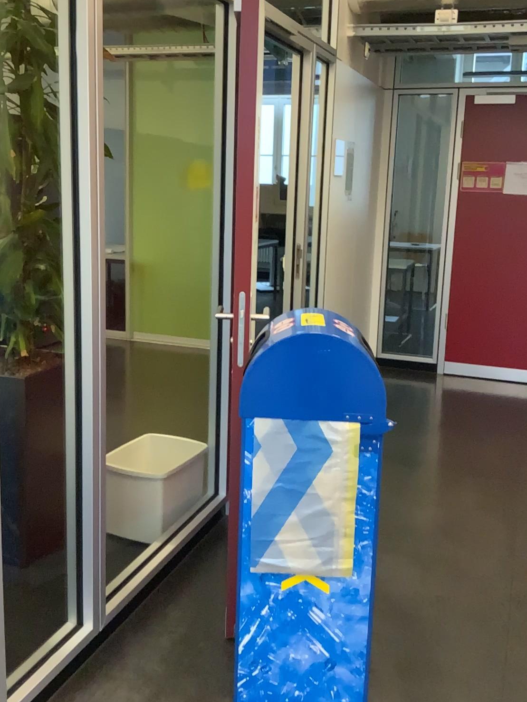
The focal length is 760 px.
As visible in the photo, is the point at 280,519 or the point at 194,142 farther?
the point at 194,142

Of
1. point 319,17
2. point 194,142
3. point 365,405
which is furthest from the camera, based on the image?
point 319,17

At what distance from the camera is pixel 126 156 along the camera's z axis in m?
2.85

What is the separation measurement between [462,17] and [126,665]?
3.78 metres

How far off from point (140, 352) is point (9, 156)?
0.88m

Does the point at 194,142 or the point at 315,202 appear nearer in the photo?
the point at 194,142

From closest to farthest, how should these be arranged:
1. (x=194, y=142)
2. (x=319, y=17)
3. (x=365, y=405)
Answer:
(x=365, y=405) < (x=194, y=142) < (x=319, y=17)

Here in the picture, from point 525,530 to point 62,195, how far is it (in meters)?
2.33

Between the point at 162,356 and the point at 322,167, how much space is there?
1.92 m

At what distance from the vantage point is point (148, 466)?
273 cm

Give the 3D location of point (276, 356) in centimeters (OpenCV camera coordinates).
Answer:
(3, 1, 192)

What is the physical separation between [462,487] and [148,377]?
1.68 metres

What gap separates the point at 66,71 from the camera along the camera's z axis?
2441 millimetres

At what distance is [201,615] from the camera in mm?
2576

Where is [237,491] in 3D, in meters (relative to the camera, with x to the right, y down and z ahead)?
(-0.07, 0.37, 2.05)

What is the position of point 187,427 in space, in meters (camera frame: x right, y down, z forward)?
(-0.32, 0.32, 3.21)

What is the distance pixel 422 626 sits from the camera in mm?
2572

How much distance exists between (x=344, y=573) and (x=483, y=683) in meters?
0.65

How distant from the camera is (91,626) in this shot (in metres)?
2.31

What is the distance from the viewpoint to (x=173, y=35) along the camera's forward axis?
2.83 metres

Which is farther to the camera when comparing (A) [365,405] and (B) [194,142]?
(B) [194,142]

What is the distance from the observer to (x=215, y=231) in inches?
120

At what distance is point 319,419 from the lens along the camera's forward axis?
1.94 metres
